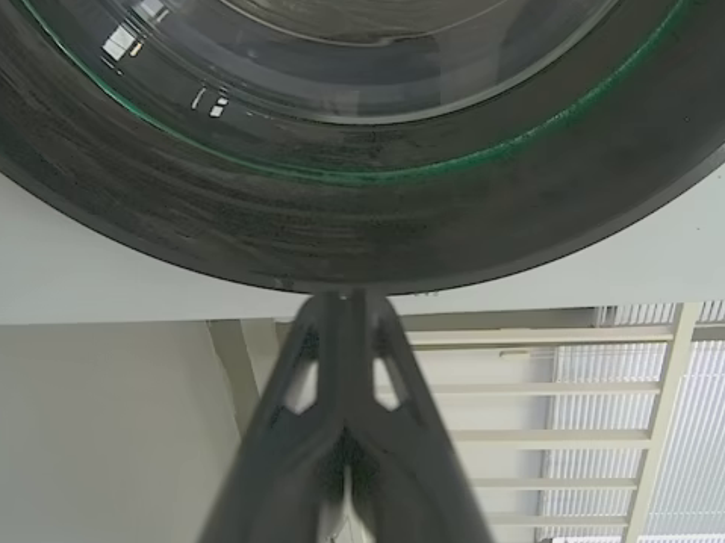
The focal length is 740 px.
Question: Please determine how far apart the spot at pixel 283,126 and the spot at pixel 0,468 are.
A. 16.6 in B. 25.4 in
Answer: B

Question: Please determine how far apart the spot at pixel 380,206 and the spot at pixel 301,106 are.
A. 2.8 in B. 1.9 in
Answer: A

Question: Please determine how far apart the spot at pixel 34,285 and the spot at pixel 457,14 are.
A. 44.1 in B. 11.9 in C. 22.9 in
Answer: B

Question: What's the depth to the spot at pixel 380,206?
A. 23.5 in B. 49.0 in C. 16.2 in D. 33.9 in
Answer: C

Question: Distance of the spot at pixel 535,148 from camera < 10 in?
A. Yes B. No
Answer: B

